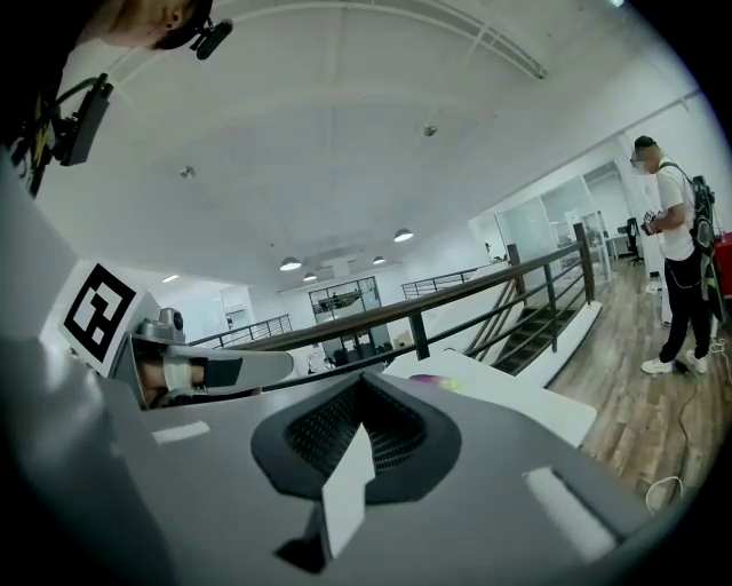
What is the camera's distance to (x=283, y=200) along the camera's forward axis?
331.7cm

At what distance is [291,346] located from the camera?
2.383 ft

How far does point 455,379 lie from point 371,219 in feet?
17.774

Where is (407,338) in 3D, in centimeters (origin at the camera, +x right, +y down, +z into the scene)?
(198.3, 230.4, 808.5)

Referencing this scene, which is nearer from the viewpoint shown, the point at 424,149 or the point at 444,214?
the point at 424,149

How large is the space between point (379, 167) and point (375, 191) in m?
0.814

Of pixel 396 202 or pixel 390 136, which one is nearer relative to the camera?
pixel 390 136

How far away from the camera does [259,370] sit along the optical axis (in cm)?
12.5

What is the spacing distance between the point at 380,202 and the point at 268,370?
5.072m

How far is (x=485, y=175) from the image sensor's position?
2713 millimetres

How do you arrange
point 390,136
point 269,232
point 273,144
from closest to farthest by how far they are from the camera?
point 273,144 → point 390,136 → point 269,232

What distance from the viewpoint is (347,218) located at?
4.818m

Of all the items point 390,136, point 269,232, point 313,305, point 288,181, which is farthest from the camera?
point 313,305

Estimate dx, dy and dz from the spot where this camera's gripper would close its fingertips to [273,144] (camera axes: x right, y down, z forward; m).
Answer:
(-1.430, -2.312, 1.892)

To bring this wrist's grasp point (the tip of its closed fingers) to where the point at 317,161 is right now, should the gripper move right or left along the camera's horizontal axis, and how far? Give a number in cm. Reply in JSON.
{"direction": "left", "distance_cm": 89.5}

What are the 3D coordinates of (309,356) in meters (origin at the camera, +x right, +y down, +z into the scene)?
(-2.637, 3.019, 7.418)

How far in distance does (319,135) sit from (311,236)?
3275 mm

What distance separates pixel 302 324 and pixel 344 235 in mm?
4301

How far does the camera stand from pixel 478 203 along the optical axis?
316.9 centimetres

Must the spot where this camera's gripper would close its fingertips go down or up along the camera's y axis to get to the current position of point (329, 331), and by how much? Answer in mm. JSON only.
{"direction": "down", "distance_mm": 130}

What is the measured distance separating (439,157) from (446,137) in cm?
57.0

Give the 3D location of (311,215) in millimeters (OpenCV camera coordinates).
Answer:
(-1443, -1964, 4192)

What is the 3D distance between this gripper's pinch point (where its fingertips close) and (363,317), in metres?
0.687

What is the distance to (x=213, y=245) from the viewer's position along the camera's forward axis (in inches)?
135.64

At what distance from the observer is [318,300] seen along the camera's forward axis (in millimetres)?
7524

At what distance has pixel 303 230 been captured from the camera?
15.507 feet

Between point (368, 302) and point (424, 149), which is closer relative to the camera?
point (424, 149)
